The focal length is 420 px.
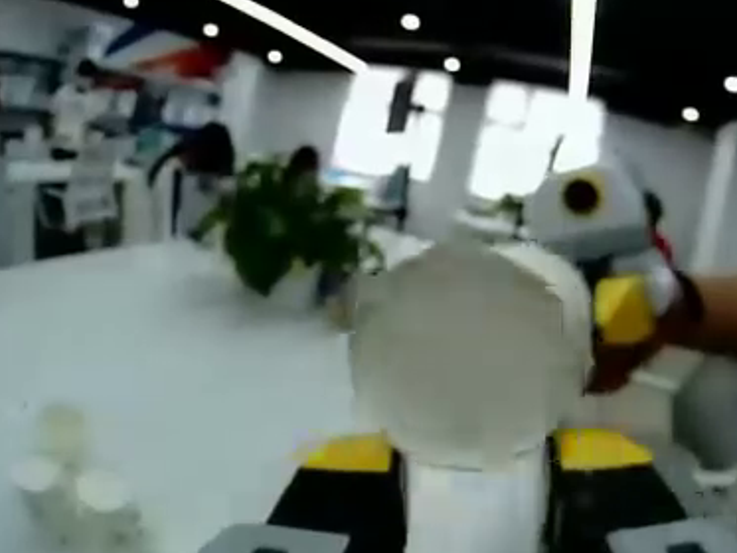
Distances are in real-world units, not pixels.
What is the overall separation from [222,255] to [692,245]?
17.724 ft

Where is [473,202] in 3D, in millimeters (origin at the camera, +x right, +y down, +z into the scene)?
(1371, -978, 5378)

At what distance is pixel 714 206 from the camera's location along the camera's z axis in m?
3.64

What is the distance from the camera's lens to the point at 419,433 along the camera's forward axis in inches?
3.45

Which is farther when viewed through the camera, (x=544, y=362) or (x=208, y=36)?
(x=208, y=36)

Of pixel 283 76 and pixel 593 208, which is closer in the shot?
pixel 593 208

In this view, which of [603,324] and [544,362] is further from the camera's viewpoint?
[603,324]

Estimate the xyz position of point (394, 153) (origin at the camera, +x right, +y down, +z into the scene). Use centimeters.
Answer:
(32.3, -169.5, 564.8)

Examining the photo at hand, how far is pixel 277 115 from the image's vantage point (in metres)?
6.30

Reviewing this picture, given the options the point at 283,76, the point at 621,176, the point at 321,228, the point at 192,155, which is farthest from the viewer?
the point at 283,76

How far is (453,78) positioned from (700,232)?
392.0cm

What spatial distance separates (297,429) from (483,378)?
497 mm

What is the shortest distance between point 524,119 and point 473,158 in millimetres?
873

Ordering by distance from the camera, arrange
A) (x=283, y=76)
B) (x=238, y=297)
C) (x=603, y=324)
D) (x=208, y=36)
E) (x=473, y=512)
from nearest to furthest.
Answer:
(x=603, y=324) < (x=473, y=512) < (x=238, y=297) < (x=208, y=36) < (x=283, y=76)

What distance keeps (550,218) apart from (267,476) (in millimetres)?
398

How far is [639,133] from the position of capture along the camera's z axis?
4320 millimetres

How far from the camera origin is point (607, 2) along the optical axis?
2.56m

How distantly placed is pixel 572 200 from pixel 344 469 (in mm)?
208

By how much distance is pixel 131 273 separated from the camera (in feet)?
3.08

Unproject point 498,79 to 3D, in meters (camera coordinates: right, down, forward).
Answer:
(1.665, -2.648, 5.024)

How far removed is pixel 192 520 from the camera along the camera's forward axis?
342mm

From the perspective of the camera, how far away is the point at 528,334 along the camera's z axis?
77 millimetres

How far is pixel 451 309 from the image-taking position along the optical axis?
0.274 feet
